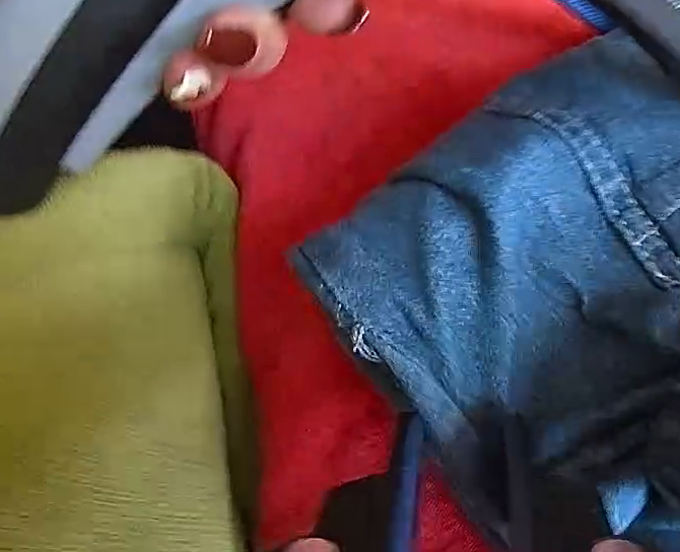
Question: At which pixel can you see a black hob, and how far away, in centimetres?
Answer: no black hob in view

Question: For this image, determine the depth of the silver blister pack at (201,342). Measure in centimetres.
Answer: no silver blister pack in view

Question: Find the pants and give the pixel.
Answer: (568,263)

